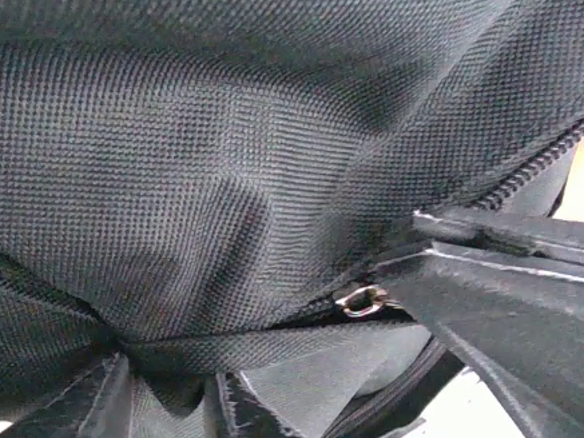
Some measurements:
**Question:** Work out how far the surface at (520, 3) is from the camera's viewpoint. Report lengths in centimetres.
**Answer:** 12.4 centimetres

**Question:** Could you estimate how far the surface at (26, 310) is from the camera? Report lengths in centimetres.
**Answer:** 10.7 centimetres

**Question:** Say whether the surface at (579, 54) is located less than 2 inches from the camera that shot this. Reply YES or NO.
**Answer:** NO

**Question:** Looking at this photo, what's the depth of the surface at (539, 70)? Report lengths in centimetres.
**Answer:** 12.9 centimetres

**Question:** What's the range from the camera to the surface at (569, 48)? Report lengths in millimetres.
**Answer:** 128 millimetres

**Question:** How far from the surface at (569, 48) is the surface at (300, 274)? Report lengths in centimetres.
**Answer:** 7.1 centimetres

